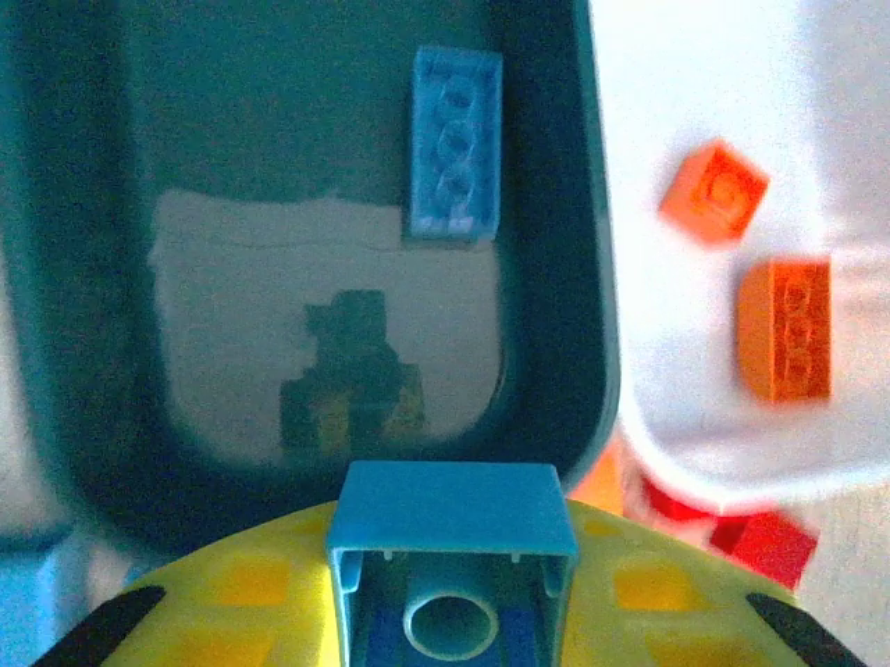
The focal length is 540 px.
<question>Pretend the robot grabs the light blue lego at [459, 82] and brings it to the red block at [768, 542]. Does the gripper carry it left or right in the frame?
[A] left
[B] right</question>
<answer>[B]</answer>
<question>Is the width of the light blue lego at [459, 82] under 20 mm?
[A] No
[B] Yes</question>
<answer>[A]</answer>
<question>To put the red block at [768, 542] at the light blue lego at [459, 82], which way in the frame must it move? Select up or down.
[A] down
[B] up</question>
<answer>[B]</answer>
